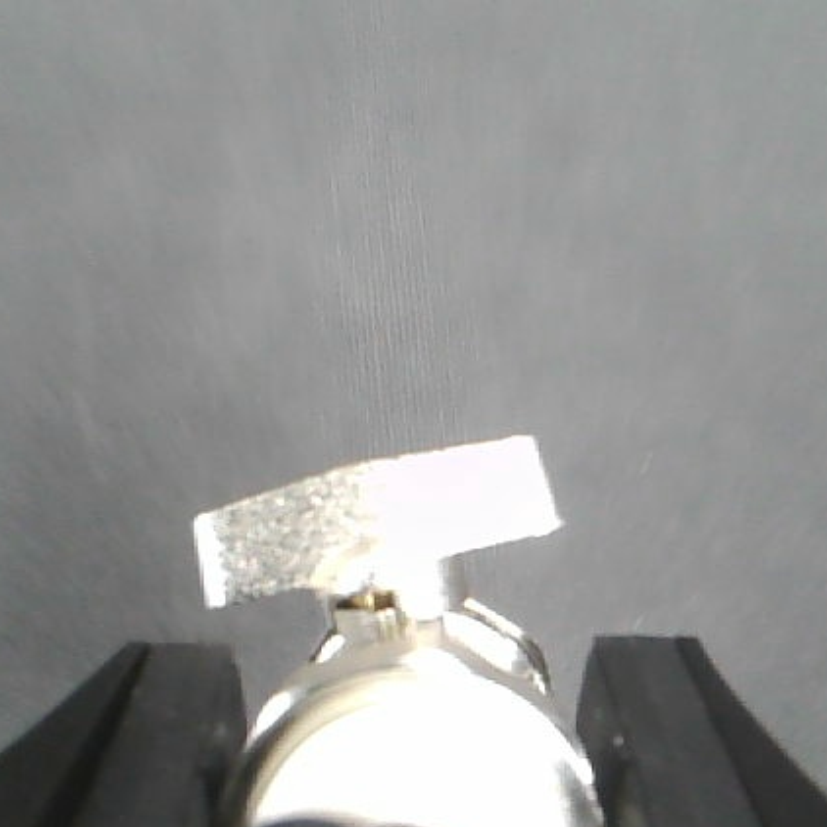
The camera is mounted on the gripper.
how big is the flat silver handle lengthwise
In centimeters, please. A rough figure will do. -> 4 centimeters
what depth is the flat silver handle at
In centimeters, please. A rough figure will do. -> 11 centimeters
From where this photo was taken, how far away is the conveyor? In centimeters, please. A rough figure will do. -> 34 centimeters
